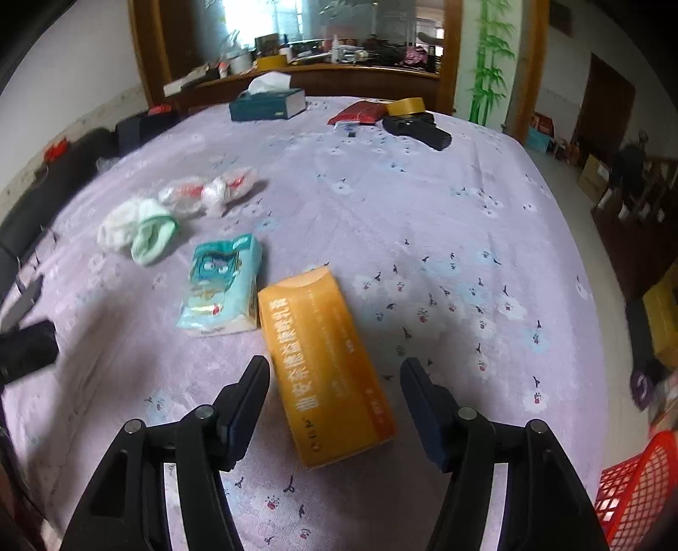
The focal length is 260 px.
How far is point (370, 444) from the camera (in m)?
0.100
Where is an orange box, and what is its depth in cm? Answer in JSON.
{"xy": [337, 412], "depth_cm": 10.8}
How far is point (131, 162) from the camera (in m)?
0.405
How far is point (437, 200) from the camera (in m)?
0.241
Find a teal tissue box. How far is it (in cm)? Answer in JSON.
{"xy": [265, 106], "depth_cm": 40.6}
